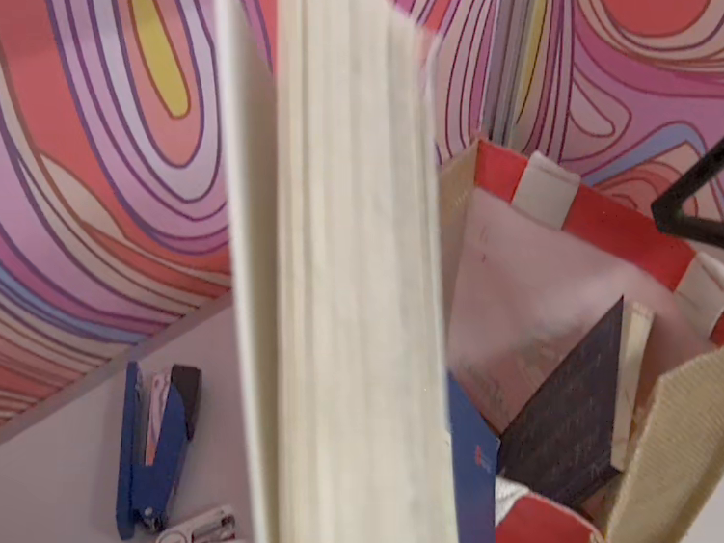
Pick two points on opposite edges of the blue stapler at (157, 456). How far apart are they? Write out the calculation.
Physical span ~ 13.8 cm
Edges: (152, 532), (163, 374)
Span in pixels = sqrt((163 - 152)**2 + (532 - 374)**2) = 158 px
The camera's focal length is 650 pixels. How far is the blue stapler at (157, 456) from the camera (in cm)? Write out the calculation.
Depth = focal length * physical span / span in pixels = 650 * 13.8 / 158 = 56.8 cm
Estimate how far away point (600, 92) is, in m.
0.795
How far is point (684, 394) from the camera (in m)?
0.339
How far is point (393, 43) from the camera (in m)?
0.066
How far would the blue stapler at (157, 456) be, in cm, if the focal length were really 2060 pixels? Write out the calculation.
Depth = focal length * physical span / span in pixels = 2060 * 13.8 / 158 = 179.9 cm
